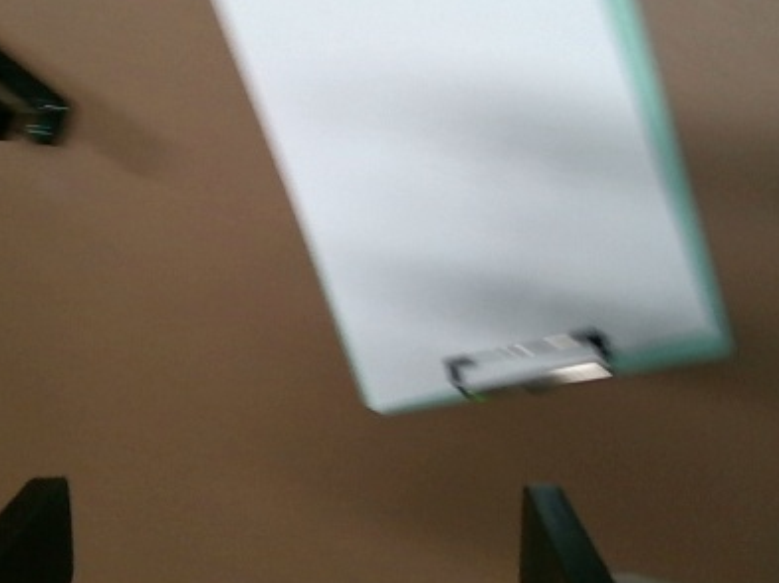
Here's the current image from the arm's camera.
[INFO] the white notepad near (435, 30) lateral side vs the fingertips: right
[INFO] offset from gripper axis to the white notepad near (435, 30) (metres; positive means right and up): [0.059, 0.136]
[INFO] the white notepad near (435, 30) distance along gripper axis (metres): 0.286
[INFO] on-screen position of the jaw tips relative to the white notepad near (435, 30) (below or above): below
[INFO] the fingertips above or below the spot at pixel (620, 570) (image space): above
